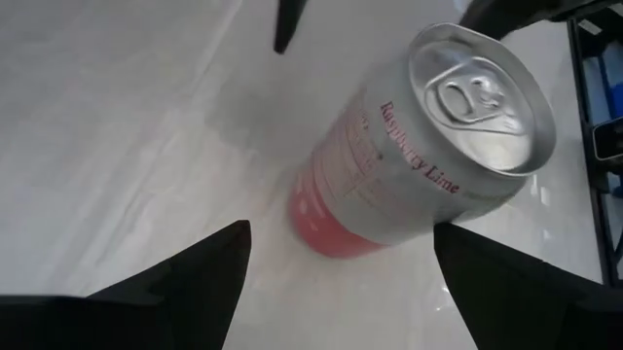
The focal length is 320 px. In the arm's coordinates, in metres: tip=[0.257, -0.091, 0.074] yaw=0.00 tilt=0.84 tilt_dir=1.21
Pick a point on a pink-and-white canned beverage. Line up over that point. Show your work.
Pink-and-white canned beverage: at (440, 139)
Where the gripper would land: (279, 267)
Offset right in the image: about 0.006 m
Offset up in the image: about 0.014 m
Image right, in the arm's axes = (cos(yaw), sin(yaw)) = (cos(0.00), sin(0.00)) = (1.000, 0.000)
Image up, in the arm's axes = (-sin(yaw), cos(yaw)) = (0.000, 1.000)
Move = offset right * image right + offset up * image up = 0.006 * (1.000, 0.000) + 0.014 * (0.000, 1.000) = (0.006, 0.014) m
Goal = tip + move = (0.257, -0.091) + (0.006, 0.014) = (0.263, -0.077) m
Distance to move = sqrt(0.006^2 + 0.014^2) = 0.015 m
Already lined up (within 0.02 m)? 0.015 < 0.02, so yes
